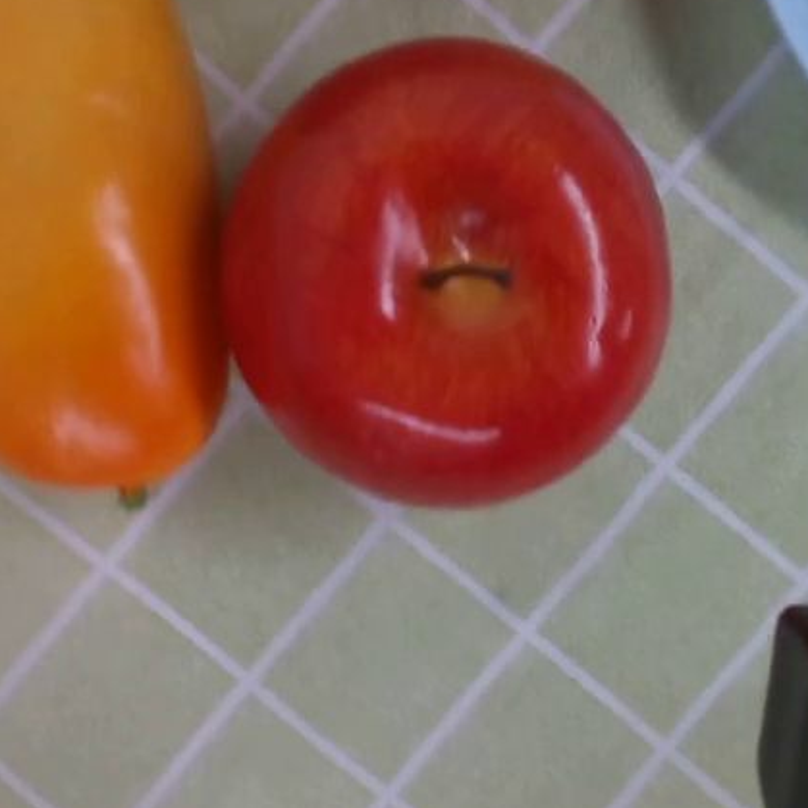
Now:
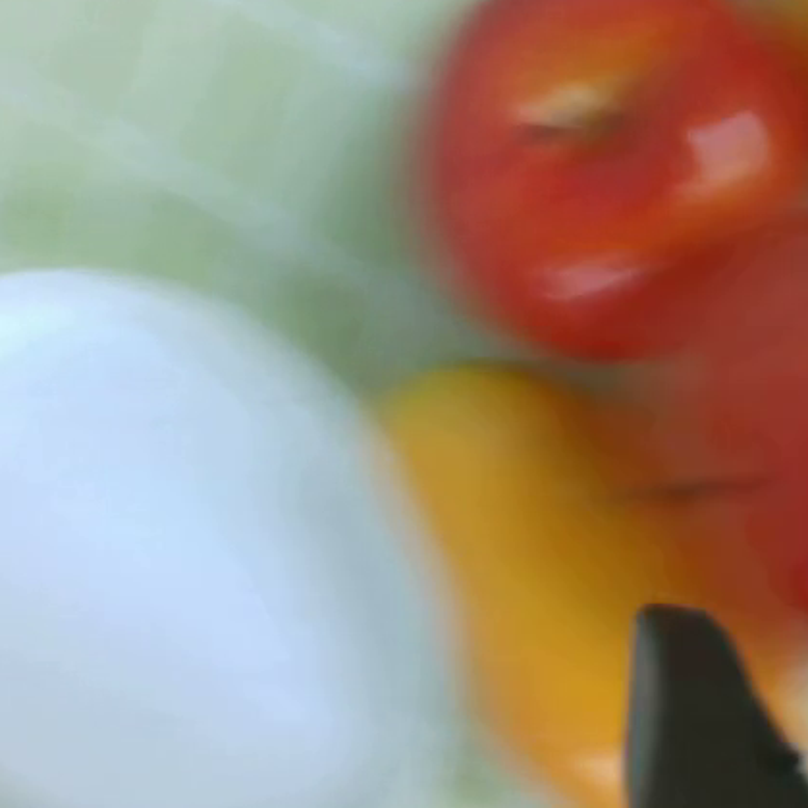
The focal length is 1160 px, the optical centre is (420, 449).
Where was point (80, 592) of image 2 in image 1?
out of view
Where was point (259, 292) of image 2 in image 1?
out of view
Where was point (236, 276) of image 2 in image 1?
out of view
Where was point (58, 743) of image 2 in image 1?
out of view
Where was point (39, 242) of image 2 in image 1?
out of view
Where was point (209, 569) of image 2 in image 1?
out of view
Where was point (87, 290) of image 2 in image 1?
out of view
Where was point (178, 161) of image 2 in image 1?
out of view
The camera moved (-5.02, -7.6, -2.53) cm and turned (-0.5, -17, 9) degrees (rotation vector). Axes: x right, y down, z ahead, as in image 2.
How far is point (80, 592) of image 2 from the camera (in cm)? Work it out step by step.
Match in image 1: out of view, so can't triangulate
Estimated depth ≈ 32.5 cm
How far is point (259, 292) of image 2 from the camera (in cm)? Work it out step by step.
Match in image 1: out of view, so can't triangulate
Estimated depth ≈ 30.0 cm
